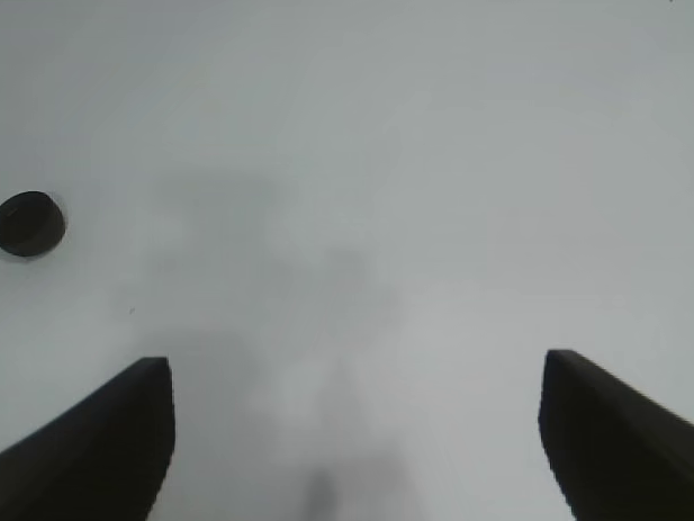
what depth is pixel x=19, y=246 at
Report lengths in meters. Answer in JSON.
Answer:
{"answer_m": 0.380}
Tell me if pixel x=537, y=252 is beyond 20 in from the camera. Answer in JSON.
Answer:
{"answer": false}
